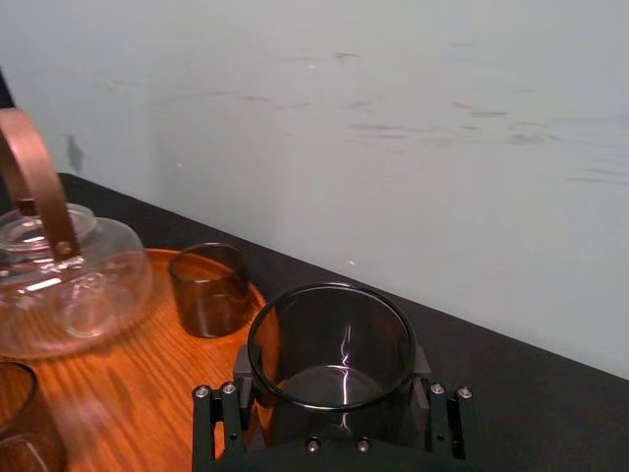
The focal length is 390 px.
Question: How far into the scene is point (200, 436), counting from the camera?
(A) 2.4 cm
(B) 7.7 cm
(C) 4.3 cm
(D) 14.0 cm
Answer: (D)

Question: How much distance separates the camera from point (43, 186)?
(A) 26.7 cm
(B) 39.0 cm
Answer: (A)

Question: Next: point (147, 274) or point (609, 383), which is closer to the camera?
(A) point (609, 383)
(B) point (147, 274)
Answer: (A)

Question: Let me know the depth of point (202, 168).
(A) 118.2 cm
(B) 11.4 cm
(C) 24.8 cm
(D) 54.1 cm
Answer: (D)

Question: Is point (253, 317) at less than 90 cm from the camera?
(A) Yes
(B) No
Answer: (A)

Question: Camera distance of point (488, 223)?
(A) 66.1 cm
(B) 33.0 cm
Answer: (B)

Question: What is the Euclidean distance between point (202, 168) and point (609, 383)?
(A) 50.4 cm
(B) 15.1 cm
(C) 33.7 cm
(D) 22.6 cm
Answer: (A)

